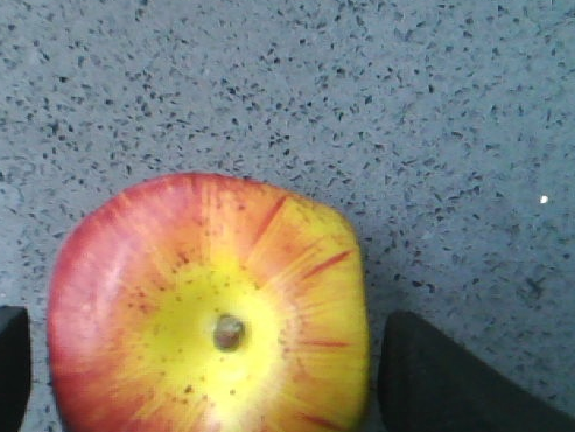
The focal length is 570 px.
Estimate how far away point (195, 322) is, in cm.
10.2
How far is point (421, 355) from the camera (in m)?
0.10
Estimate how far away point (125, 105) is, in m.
0.17
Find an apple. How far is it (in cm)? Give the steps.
Location: (209, 331)
Edges: (48, 338), (367, 338)
Span in pixels = 367 - 48 = 319 px
Real span ~ 5.6 cm
Depth = focal length * real span / span in pixels = 570 * 5.6 / 319 = 10.0 cm
